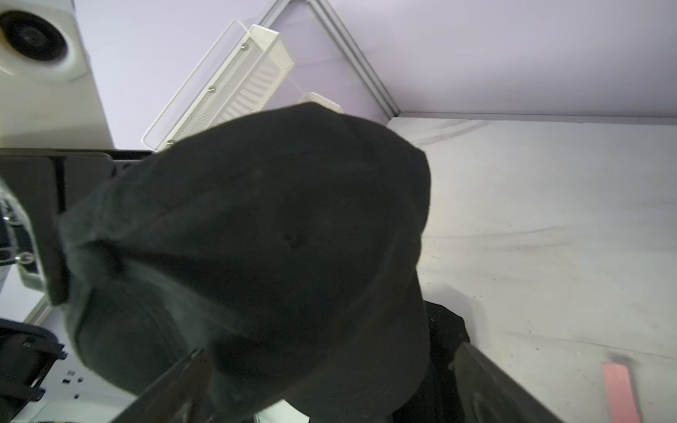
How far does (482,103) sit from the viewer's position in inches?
21.29

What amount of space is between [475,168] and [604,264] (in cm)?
23.0

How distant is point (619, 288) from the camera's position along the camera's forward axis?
0.921 ft

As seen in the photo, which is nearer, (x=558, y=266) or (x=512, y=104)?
(x=558, y=266)

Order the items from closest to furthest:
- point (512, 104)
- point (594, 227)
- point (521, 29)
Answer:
point (594, 227) < point (521, 29) < point (512, 104)

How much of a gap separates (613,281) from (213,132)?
40.2cm

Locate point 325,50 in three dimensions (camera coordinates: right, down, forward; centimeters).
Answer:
(-3.5, -38.6, 66.7)

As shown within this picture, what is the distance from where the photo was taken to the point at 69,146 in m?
0.15

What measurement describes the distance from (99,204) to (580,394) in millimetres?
397

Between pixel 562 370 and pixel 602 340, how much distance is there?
4.7cm

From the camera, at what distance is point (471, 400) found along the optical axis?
86 mm

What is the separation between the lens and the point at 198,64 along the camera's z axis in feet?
1.80

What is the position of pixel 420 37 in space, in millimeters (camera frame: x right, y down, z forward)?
(162, -323, 525)

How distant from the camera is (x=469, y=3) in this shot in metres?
0.41

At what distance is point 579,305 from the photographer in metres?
0.29

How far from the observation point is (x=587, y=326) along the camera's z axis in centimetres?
28.1

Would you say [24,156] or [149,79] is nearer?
[24,156]
